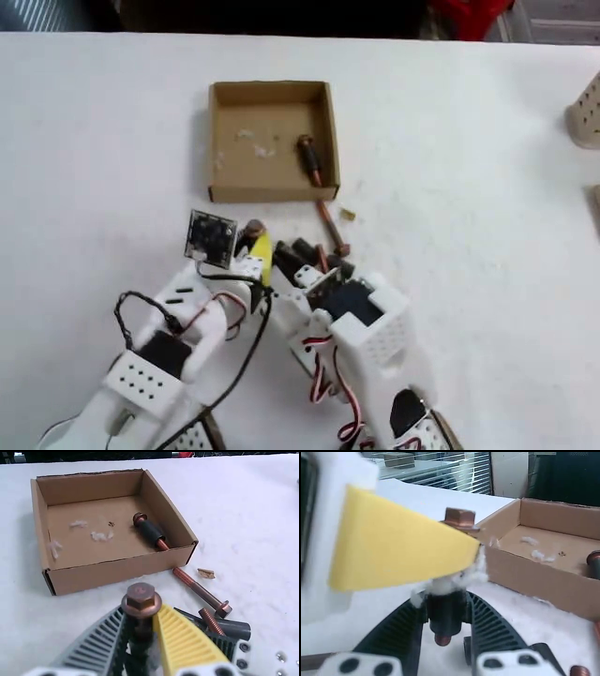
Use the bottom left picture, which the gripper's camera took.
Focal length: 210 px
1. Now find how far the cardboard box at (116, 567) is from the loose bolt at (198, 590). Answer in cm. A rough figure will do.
~9 cm
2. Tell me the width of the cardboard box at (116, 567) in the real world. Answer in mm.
~159 mm
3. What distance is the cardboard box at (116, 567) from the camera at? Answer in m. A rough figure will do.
~0.22 m
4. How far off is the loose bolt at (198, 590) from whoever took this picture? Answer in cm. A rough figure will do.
~23 cm
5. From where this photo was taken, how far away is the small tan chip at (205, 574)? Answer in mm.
~251 mm
